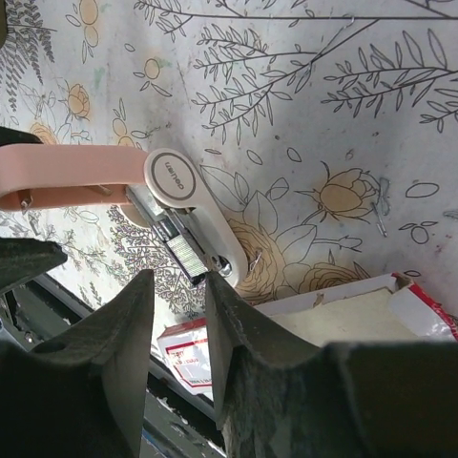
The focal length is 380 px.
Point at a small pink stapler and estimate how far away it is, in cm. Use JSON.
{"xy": [156, 186], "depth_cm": 14.3}
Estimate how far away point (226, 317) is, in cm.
9.4
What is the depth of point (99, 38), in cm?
16.5
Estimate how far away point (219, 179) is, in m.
0.153
